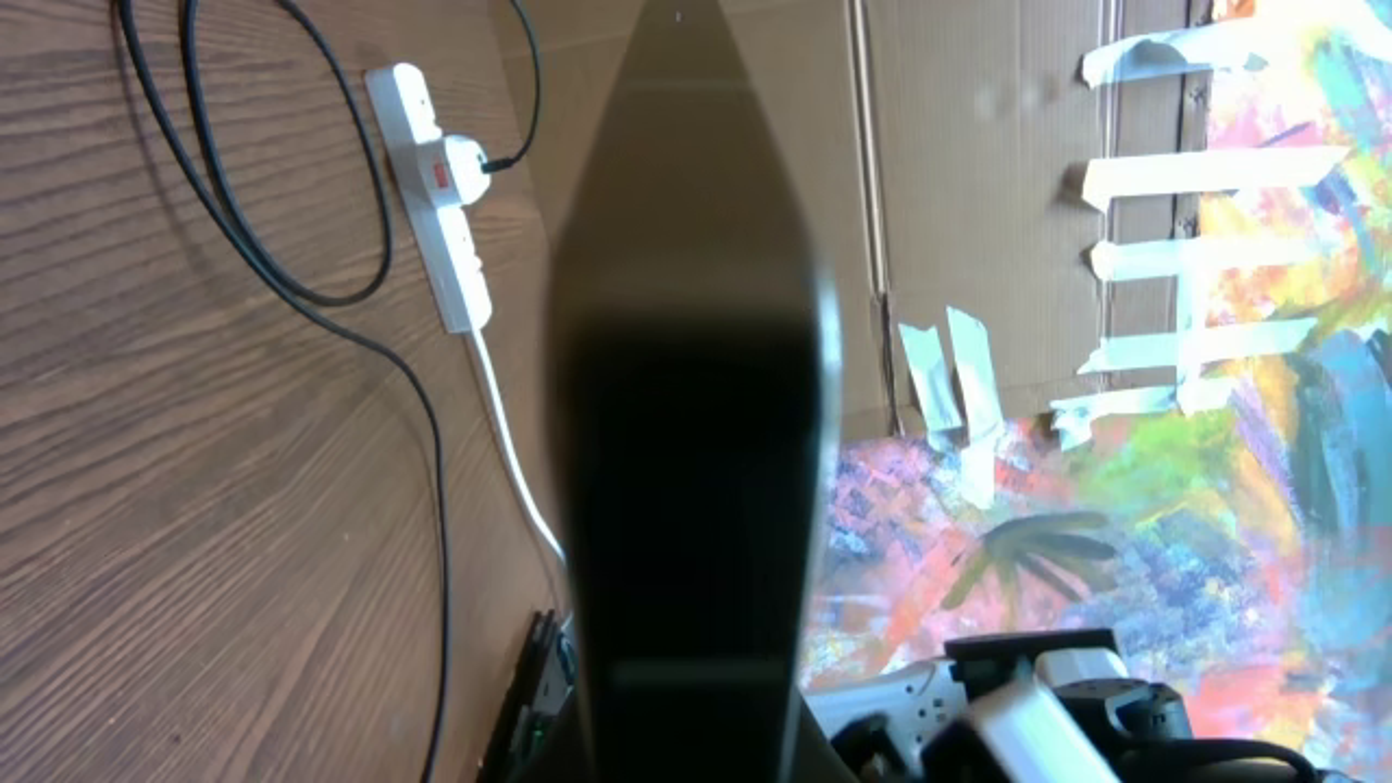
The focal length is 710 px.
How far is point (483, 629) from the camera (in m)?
0.560
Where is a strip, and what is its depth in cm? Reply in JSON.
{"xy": [1273, 166], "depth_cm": 92.2}
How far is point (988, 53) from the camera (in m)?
0.864
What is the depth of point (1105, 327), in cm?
100.4
